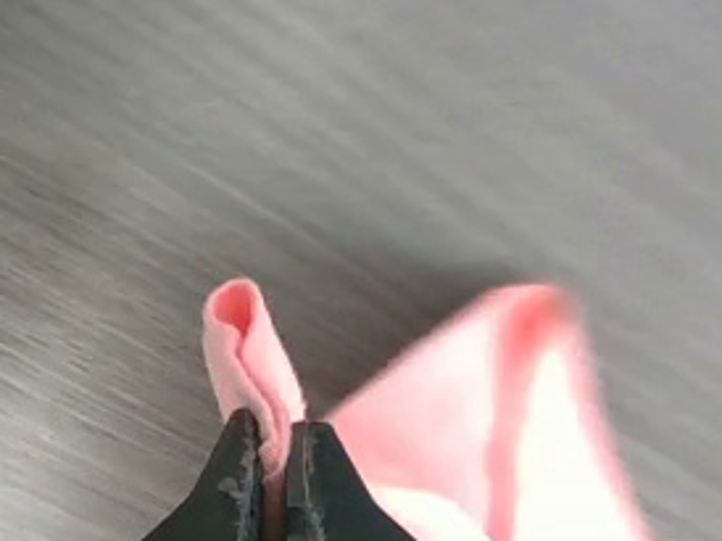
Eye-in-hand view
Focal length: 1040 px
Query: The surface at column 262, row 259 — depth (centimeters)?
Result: That's 32.6 cm.
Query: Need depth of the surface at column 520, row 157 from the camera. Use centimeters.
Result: Close to 36.1 cm.
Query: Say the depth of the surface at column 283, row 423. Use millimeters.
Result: 148 mm, roughly.
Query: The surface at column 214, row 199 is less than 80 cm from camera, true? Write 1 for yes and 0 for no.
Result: 1
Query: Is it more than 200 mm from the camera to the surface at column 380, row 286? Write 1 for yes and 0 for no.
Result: 1
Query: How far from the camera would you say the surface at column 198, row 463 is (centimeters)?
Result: Roughly 32.2 cm from the viewpoint.
